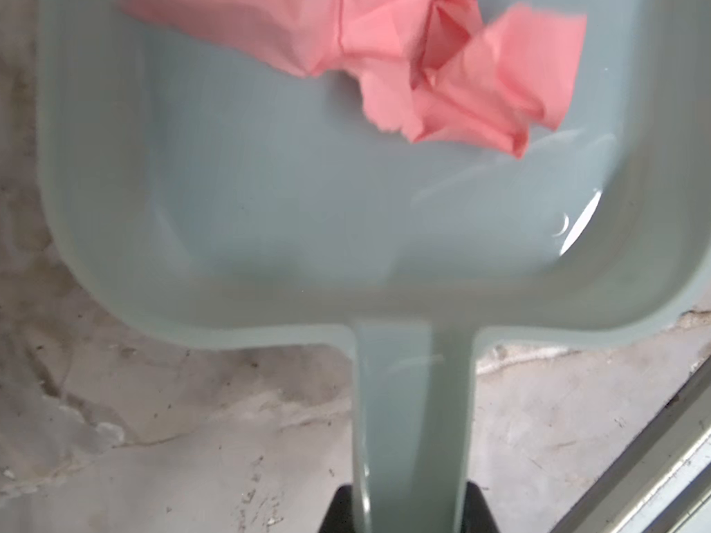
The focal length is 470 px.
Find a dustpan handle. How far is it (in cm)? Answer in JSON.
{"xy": [412, 359], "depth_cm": 8.1}
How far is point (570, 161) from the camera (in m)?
0.11
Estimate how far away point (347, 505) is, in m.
0.09
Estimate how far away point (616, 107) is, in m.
0.11
